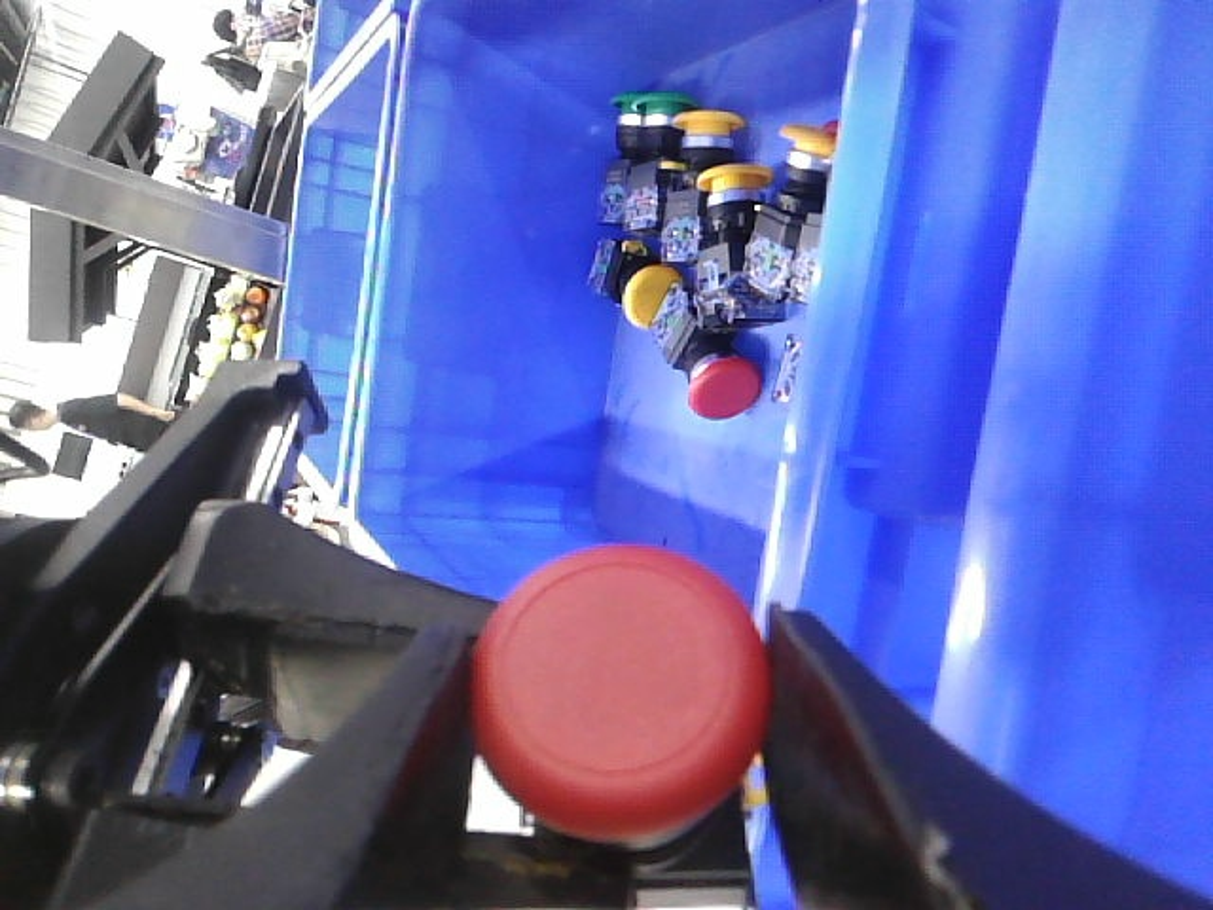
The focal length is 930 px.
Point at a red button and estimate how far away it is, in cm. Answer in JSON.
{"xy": [620, 681], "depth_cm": 11.0}
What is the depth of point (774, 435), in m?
0.46
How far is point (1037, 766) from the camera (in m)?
0.14
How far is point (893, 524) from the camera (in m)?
0.20
